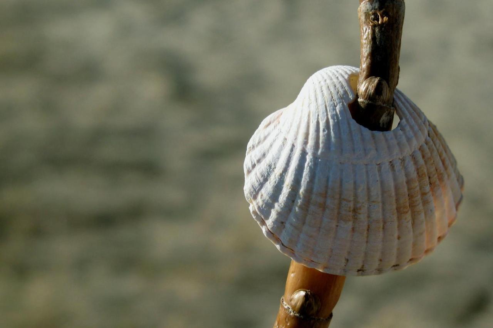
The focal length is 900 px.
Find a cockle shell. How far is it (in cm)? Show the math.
Pixel: (350, 181)
Endpoints: (250, 143), (452, 221)
Span in the image = √((452 − 250)² + (221 − 143)²) = 217 px
Real span ≈ 3.6 cm
Distance from the camera = focal length × real span / span in the image = 900 × 3.6 / 217 = 14.9 cm
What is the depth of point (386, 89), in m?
0.14
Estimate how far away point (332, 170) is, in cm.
14.6
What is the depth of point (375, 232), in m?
0.15
